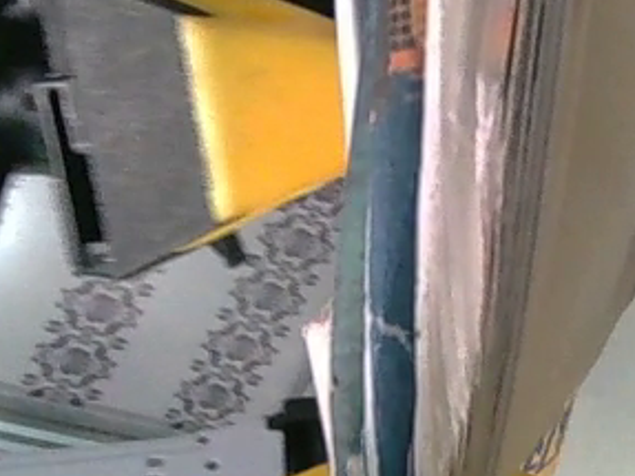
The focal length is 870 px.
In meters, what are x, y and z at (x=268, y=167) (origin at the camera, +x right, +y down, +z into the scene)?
(-0.008, -0.012, 0.147)

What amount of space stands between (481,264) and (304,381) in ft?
2.62

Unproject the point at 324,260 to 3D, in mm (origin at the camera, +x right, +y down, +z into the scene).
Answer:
(7, 19, 803)

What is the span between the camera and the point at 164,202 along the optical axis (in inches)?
6.23

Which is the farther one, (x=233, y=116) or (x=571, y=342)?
(x=233, y=116)

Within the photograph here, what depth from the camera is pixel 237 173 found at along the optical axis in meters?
0.15

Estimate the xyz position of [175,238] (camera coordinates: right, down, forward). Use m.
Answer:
(-0.025, 0.000, 0.159)

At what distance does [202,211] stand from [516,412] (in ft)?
0.31

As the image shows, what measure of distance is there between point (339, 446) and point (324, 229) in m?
0.73

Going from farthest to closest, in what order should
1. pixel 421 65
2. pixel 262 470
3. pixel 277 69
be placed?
pixel 262 470 → pixel 277 69 → pixel 421 65

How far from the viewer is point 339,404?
0.202ft

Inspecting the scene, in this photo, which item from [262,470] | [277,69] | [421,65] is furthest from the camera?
[262,470]

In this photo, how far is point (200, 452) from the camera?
47.0cm

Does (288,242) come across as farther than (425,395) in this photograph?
Yes

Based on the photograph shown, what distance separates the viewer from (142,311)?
2.587ft

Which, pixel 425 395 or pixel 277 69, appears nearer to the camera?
pixel 425 395

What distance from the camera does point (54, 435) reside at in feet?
2.59

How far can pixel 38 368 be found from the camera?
2.604ft

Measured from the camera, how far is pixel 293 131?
0.15m

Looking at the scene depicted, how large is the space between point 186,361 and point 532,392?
2.540 feet

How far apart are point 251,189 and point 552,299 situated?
3.35 inches

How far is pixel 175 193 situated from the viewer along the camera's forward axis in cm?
15.5

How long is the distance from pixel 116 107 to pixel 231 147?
2.7cm
